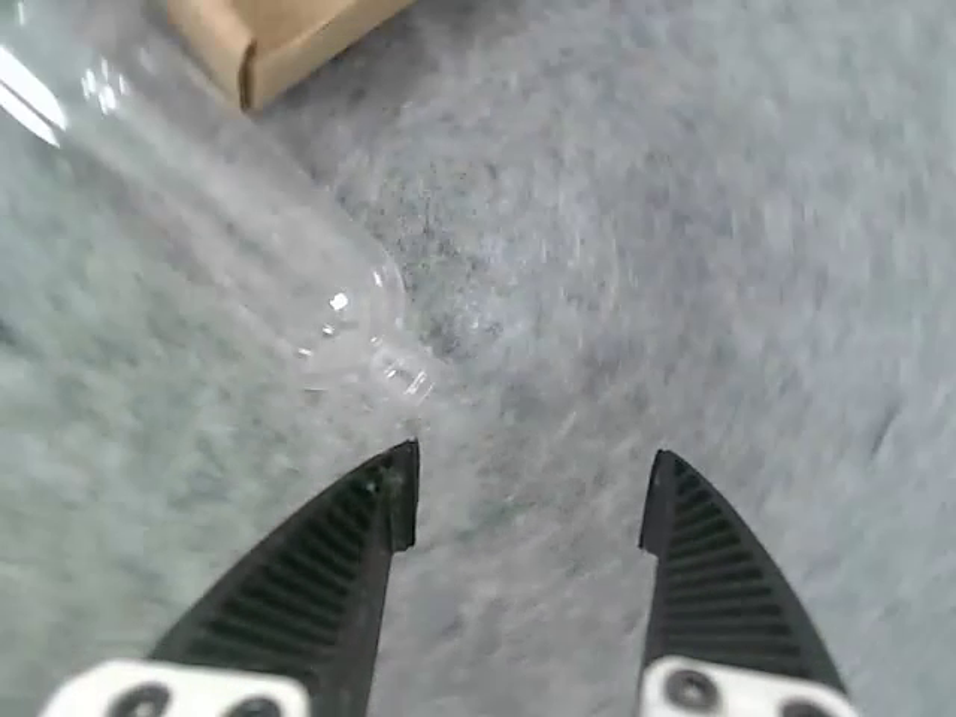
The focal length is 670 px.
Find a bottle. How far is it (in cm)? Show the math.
Location: (114, 97)
Endpoints: (170, 252), (272, 141)
Apparent span = sqrt((272 - 170)^2 + (252 - 141)^2) = 151 px
Real span ≈ 4.1 cm
Distance = focal length * real span / apparent span = 670 * 4.1 / 151 = 18.2 cm
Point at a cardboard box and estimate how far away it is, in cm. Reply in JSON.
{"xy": [233, 51], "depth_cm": 13.8}
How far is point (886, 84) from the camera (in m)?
0.265
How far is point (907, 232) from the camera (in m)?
0.275
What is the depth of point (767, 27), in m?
0.243
